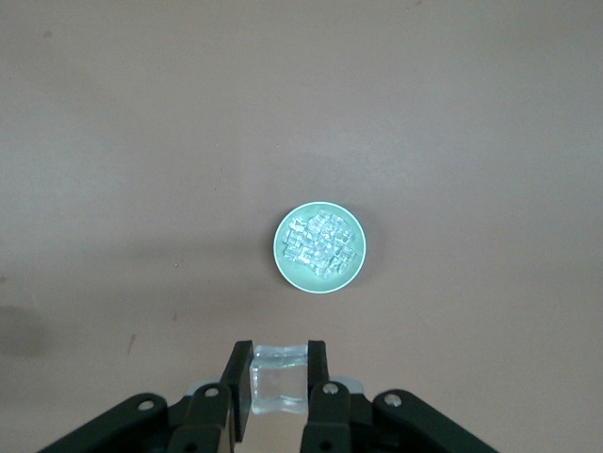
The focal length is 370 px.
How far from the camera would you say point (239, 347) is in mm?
150

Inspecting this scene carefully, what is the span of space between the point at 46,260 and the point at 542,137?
0.816 meters

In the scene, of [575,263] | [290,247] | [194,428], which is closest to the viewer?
[194,428]

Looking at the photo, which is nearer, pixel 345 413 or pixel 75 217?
pixel 345 413

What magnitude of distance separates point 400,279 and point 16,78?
0.676 meters

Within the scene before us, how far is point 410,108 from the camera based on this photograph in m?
0.566

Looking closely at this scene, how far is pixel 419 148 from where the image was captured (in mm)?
572

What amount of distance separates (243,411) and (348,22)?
0.575 m

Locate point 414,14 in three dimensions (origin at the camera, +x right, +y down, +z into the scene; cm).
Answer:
(16.9, -32.6, 55.3)

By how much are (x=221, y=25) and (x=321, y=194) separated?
0.300m

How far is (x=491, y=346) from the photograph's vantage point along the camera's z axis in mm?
603

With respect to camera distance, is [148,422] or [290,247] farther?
[290,247]

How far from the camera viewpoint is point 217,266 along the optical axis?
58.5 cm

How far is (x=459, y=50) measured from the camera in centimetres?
55.8

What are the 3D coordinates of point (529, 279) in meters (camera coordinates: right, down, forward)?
(0.371, 0.085, 0.593)

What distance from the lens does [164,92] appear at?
22.03 inches

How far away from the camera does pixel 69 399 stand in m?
0.605
